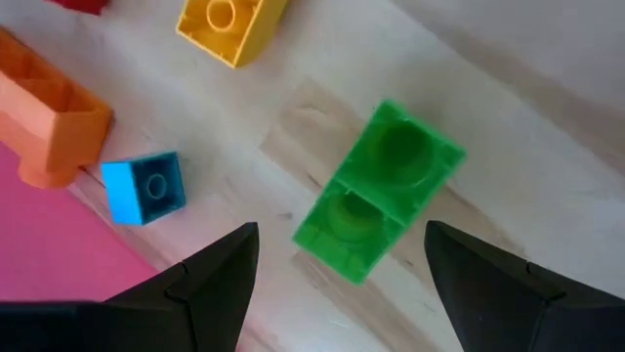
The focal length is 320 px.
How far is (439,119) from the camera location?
132 millimetres

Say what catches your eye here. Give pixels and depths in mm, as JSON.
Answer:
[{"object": "small green two-stud plastic brick", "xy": [379, 191], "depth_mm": 110}]

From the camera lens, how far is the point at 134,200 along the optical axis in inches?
5.96

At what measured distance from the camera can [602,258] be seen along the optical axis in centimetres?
12.7

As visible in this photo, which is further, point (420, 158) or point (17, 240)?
point (17, 240)

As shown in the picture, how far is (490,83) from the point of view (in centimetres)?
12.3

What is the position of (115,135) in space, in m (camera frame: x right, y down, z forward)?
(-0.118, -0.026, 0.185)

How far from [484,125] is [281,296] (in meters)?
0.135

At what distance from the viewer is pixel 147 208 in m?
0.160

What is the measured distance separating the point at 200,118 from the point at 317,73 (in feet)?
0.221

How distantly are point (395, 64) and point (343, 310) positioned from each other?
4.95 inches

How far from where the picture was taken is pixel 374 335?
6.59 inches

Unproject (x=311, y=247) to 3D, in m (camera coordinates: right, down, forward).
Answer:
(-0.002, 0.026, 0.122)

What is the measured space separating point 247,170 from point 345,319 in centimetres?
9.5

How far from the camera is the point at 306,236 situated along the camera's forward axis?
4.80 inches

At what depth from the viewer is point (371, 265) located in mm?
118

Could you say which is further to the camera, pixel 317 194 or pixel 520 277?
pixel 317 194

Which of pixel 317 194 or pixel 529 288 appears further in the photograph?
pixel 317 194
